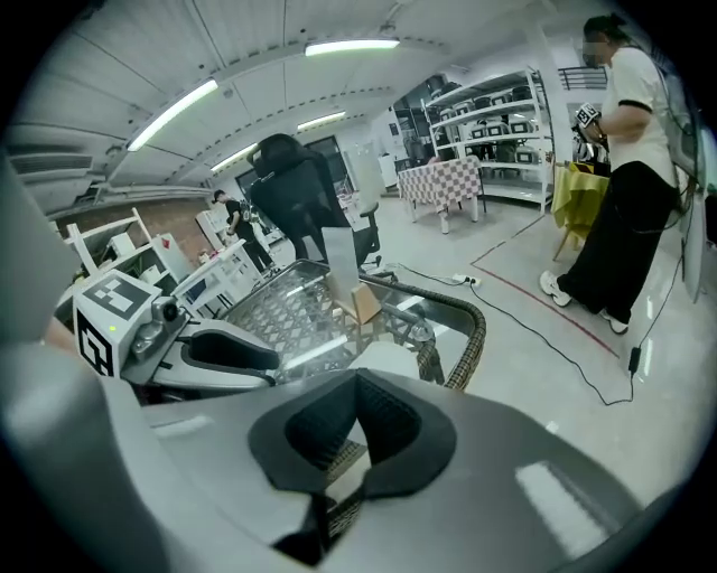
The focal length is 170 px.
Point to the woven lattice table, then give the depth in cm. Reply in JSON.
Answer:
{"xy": [280, 313], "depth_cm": 39.6}

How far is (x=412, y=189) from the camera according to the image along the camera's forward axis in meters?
1.94

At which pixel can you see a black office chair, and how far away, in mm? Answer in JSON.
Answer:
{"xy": [296, 190], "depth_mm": 703}

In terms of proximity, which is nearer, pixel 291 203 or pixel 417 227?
pixel 291 203

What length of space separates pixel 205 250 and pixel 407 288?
16.066 feet

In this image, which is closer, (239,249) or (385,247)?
(239,249)

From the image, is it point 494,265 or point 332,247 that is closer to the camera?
point 332,247

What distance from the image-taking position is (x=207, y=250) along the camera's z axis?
3352mm

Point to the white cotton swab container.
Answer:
(387, 359)

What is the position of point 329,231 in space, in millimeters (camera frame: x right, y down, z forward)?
(-45, -83, 249)

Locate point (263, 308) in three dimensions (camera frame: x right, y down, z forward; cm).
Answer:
(-27.7, 6.7, 44.7)

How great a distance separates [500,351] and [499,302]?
35.3 centimetres

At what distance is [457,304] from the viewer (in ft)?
0.77

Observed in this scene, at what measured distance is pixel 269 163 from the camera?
616mm

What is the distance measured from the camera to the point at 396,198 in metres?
4.36

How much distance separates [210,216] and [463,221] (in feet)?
18.46

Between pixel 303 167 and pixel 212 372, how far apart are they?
2.570ft

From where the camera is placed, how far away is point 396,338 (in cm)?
23.2

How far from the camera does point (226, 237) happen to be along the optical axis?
3.95 m

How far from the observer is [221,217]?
12.699 feet
